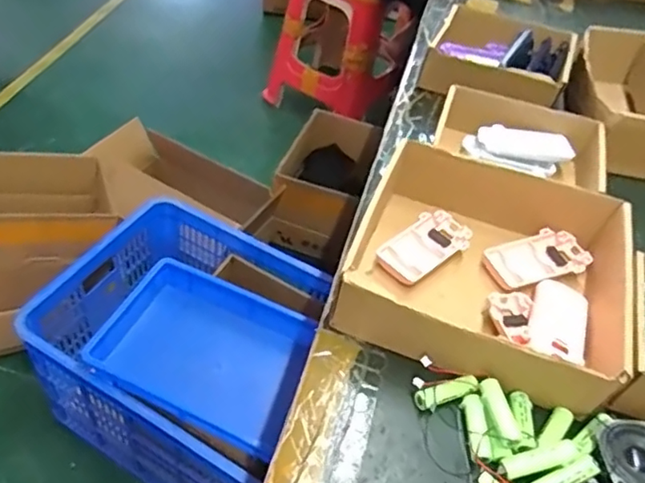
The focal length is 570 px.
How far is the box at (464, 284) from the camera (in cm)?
50.1
